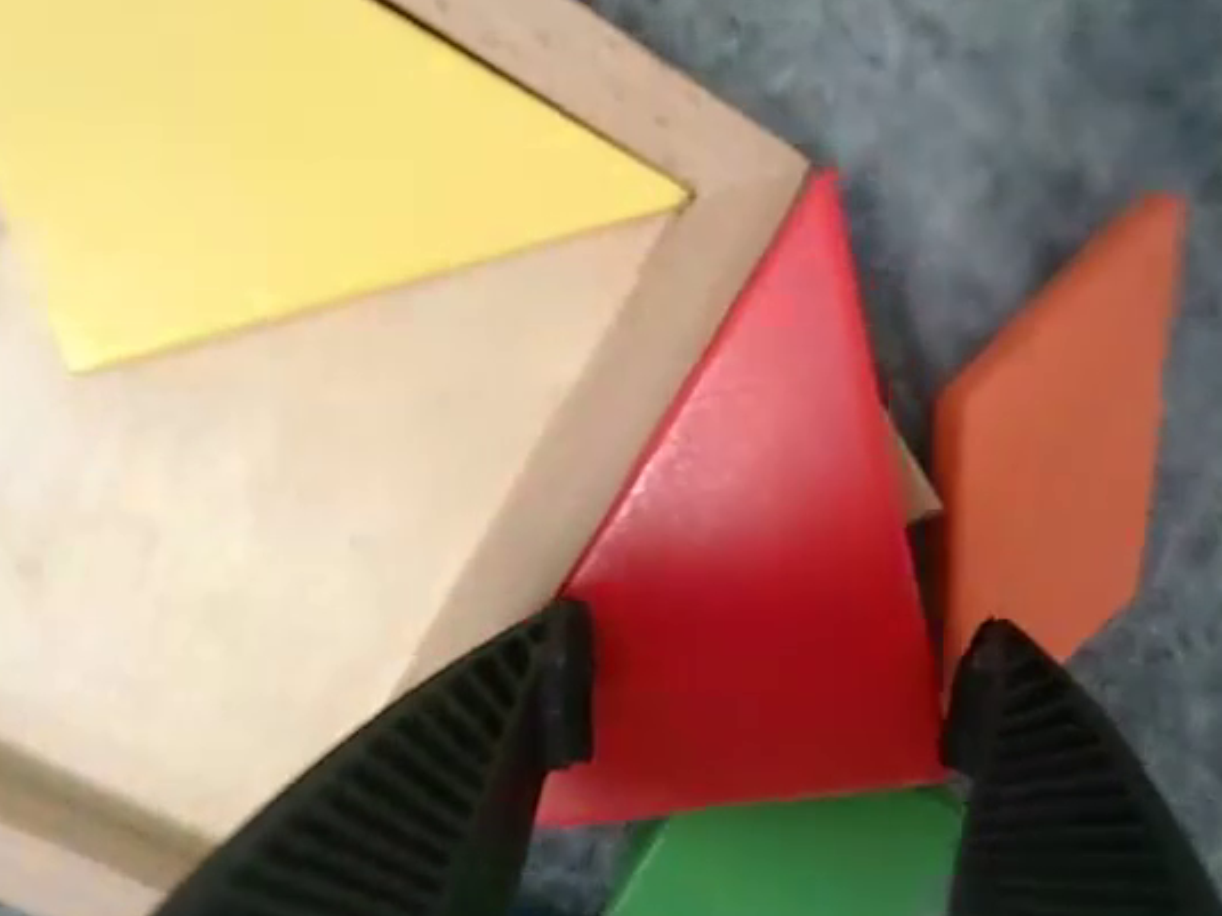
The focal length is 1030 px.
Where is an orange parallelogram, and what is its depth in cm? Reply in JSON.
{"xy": [1067, 439], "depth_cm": 12.1}
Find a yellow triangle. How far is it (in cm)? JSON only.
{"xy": [247, 131], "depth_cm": 10.9}
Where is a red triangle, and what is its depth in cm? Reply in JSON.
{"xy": [782, 567], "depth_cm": 11.8}
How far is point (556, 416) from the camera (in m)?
0.122
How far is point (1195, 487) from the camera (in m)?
0.134
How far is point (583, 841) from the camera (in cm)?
13.8
